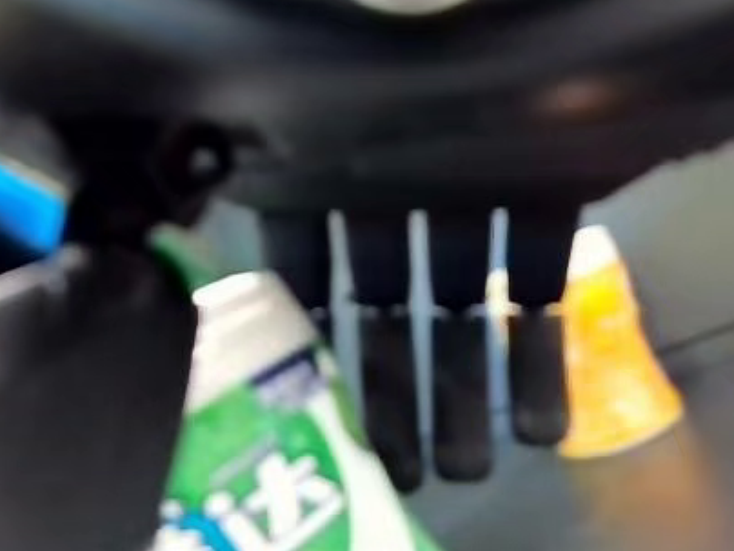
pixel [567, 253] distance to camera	108 millimeters
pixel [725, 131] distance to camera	58 millimeters
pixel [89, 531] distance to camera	64 millimeters
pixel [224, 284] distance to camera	85 millimeters
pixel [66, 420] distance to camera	61 millimeters
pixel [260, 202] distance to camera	82 millimeters
